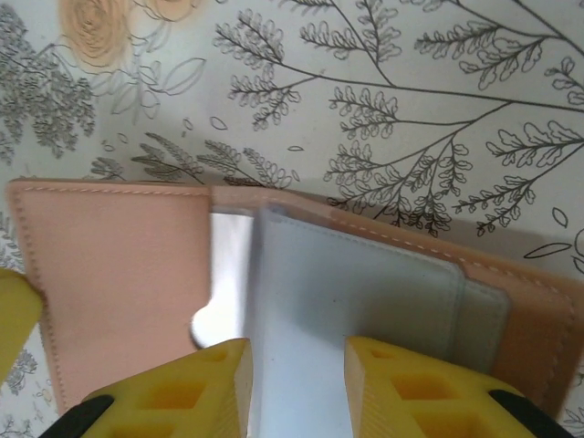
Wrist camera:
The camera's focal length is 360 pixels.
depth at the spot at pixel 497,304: 78 mm.
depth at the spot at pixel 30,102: 162 mm.
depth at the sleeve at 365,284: 93 mm.
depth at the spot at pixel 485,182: 86 mm.
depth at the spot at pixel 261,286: 112 mm.
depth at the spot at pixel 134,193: 107 mm.
